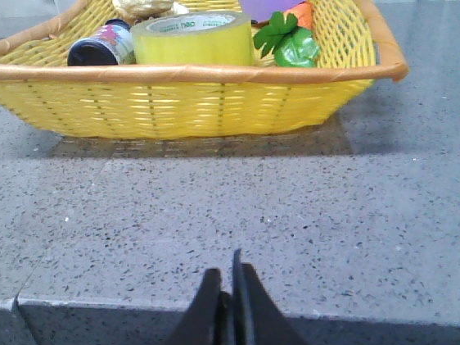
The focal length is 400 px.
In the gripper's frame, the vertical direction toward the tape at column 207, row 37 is up.
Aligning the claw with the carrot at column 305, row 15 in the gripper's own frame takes 8.2 cm to the right and 9.0 cm up.
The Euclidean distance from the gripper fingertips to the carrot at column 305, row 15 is 38.5 cm.
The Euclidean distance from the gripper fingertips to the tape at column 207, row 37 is 26.5 cm.
